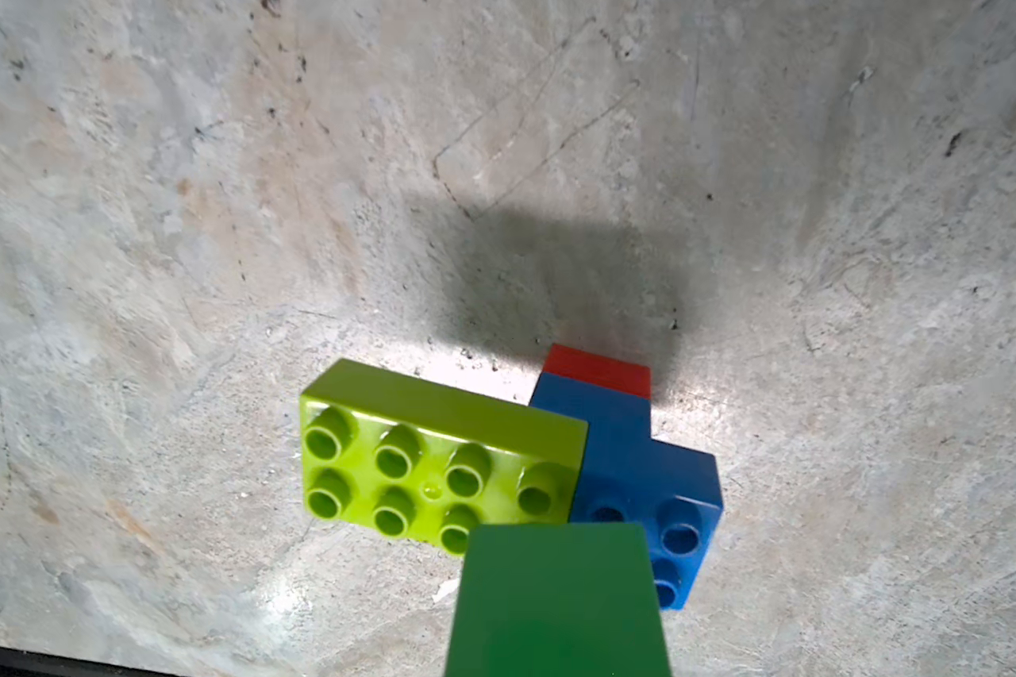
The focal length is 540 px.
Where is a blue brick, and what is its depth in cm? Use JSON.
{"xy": [638, 462], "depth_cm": 11.9}
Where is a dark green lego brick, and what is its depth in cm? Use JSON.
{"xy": [559, 659], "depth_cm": 7.3}
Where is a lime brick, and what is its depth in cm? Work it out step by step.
Location: (440, 444)
Opposite edges: (300, 432), (572, 501)
Size in the image = sqrt((572 - 300)**2 + (501 - 432)**2) = 281 px
Actual size ~ 6.0 cm
Depth = focal length * actual size / size in the image = 540 * 6.0 / 281 = 11.5 cm
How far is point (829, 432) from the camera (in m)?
0.169
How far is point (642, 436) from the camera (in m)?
0.128
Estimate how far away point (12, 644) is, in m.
0.279
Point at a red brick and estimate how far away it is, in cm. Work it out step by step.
Location: (596, 369)
Opposite edges: (546, 357), (651, 384)
Size in the image = sqrt((651 - 546)**2 + (384 - 357)**2) = 108 px
Actual size ~ 3.2 cm
Depth = focal length * actual size / size in the image = 540 * 3.2 / 108 = 16.0 cm
